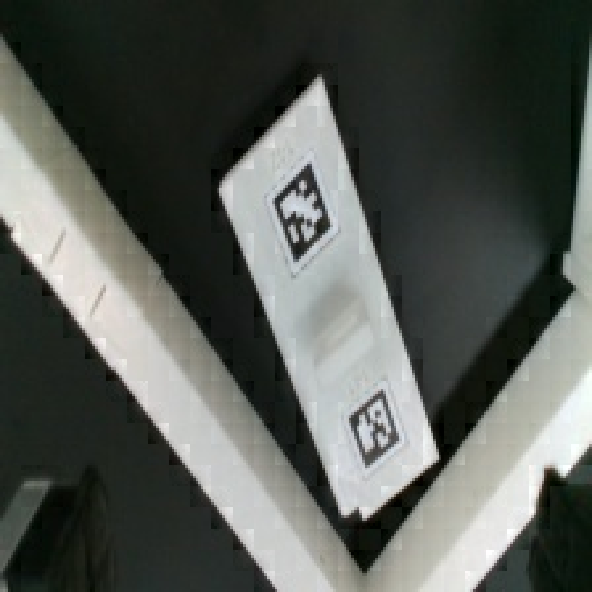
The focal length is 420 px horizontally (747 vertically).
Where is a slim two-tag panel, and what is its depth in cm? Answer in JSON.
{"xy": [331, 318], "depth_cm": 19.9}
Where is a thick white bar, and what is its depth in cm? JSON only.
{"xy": [133, 318], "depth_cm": 17.9}
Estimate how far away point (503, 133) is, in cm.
19.6
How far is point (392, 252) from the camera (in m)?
0.207
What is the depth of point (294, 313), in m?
0.199
